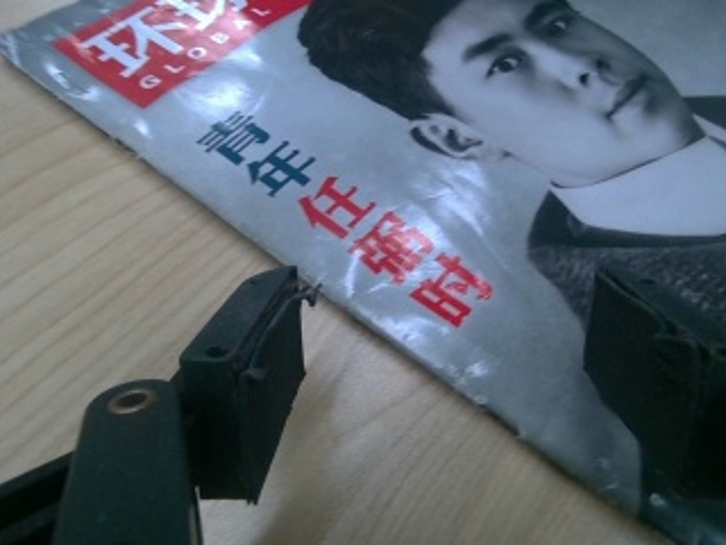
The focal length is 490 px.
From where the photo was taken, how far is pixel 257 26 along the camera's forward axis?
0.581 ft

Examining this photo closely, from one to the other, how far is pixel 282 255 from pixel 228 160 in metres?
0.04

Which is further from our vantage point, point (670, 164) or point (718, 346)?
point (670, 164)

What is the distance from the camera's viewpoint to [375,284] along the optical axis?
129 mm

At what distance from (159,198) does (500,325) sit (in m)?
0.10

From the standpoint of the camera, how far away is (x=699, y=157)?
152 mm

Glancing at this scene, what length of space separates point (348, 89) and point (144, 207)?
2.89 inches

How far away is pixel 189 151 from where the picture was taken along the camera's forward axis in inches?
5.90

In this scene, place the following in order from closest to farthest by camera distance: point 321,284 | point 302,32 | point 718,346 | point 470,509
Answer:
point 718,346 → point 470,509 → point 321,284 → point 302,32

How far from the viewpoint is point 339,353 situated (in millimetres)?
124

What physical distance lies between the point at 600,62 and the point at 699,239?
0.08 m

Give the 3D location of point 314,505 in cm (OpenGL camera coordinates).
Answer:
(-1.0, -5.0, -10.6)

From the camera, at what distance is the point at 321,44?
17.2 cm

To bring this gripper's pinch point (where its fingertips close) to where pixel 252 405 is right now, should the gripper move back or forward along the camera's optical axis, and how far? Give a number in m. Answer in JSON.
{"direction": "back", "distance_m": 0.043}

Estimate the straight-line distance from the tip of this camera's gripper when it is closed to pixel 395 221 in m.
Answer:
0.04

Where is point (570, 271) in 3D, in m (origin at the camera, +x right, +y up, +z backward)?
(0.057, 0.000, -0.132)

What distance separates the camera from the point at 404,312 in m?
0.13

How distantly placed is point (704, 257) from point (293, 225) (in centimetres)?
11.6

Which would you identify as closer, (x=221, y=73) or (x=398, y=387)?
(x=398, y=387)

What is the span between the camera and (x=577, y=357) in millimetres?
120

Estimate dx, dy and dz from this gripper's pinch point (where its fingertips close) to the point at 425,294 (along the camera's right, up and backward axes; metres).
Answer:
(0.000, 0.002, -0.015)

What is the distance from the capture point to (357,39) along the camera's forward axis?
0.17 meters

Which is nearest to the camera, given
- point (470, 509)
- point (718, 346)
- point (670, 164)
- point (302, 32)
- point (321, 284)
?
point (718, 346)

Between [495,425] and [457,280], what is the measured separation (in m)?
0.04

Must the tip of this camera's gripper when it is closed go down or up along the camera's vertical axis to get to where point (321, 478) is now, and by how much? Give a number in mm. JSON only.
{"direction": "down", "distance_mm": 38}

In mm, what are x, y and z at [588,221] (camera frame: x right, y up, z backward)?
(66, 15, -139)

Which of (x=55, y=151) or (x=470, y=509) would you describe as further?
(x=55, y=151)
